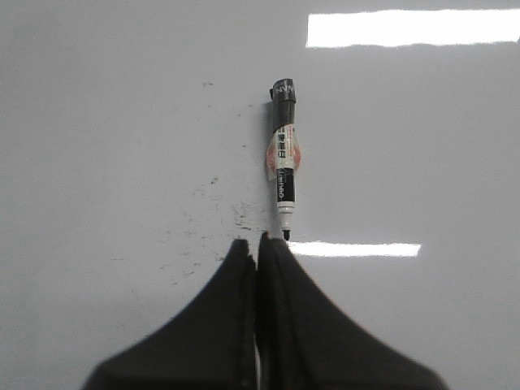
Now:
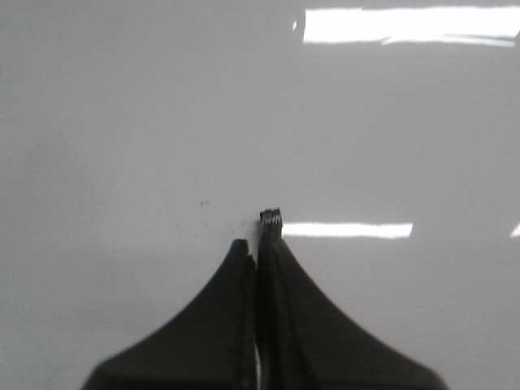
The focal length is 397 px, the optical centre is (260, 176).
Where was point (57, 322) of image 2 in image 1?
[36, 208]
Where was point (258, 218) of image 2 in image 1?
[267, 99]
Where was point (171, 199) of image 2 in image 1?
[169, 78]
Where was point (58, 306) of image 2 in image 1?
[39, 191]
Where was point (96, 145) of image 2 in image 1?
[87, 22]
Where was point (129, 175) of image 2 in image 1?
[123, 52]
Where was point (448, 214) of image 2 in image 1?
[482, 92]
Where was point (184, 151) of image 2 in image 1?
[185, 29]
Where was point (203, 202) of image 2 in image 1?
[205, 82]
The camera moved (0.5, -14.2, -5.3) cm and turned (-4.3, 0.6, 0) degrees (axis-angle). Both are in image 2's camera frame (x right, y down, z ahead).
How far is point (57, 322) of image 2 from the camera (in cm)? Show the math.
In image 1: (36, 208)
Lens distortion: small
Corrected for the turn = (36, 208) rotated by (4.3, -0.6, 0) degrees = (31, 178)
Disparity in y = 178 − 322 = -144 px
Pixels from centre = 178 − 176 = 2 px
Depth = (focal length × move down − pixels from centre × move ahead) ÷ disparity = (397 × (-14.2) − 2 × (-5.3)) ÷ (-144) = (-5637.4 − (-10.6)) ÷ (-144) = -5626.8 ÷ (-144) = 39.1 cm
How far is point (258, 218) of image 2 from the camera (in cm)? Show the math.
In image 1: (267, 99)
Lens distortion: small
Corrected for the turn = (267, 99) rotated by (4.3, -0.6, 0) degrees = (263, 68)
Disparity in y = 68 − 218 = -150 px
Pixels from centre = 68 − 176 = -108 px
Depth = (focal length × move down − pixels from centre × move ahead) ÷ disparity = (397 × (-14.2) − (-108) × (-5.3)) ÷ (-150) = (-5637.4 − 572.4) ÷ (-150) = -6209.8 ÷ (-150) = 41.4 cm
